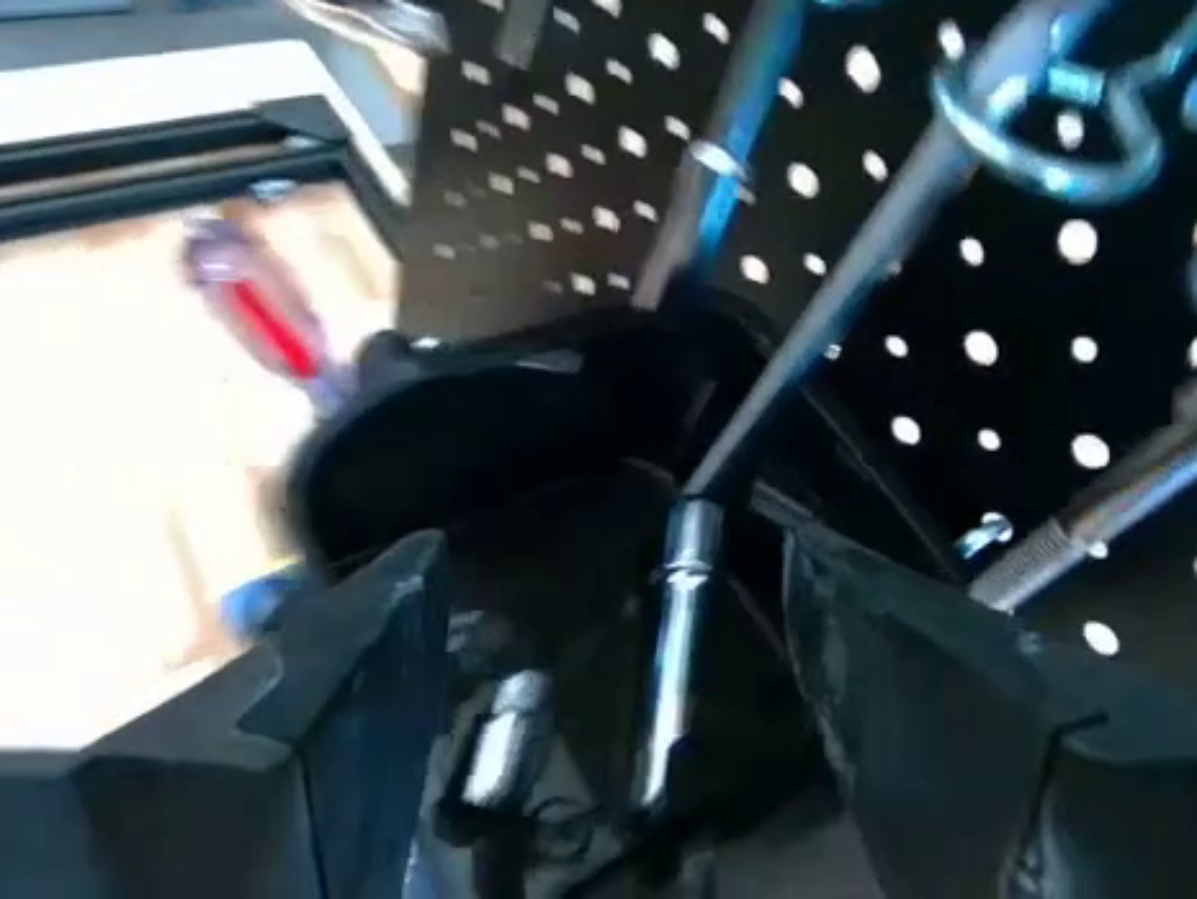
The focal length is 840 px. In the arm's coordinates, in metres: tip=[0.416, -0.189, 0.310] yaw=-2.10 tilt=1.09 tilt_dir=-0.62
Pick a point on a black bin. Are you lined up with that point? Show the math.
Black bin: pixel (534, 485)
Going straight down, the gripper lands: below the picture
Offset right in the picture: about 0.000 m
Offset up in the picture: about 0.054 m
Picture right, in the arm's axes = (cos(yaw), sin(yaw)) = (cos(-2.10), sin(-2.10)) = (-0.505, -0.863)
Picture up, in the arm's axes = (-sin(yaw), cos(yaw)) = (0.863, -0.505)
Move = offset right * picture right + offset up * picture up = 0.000 * (-0.505, -0.863) + 0.054 * (0.863, -0.505) = (0.047, -0.027) m
Goal = tip + move = (0.416, -0.189) + (0.047, -0.027) = (0.463, -0.216) m
Distance to move = sqrt(0.047^2 + (-0.027)^2) = 0.054 m
Lined up (within 0.02 m)? 0.054 >= 0.02, so no
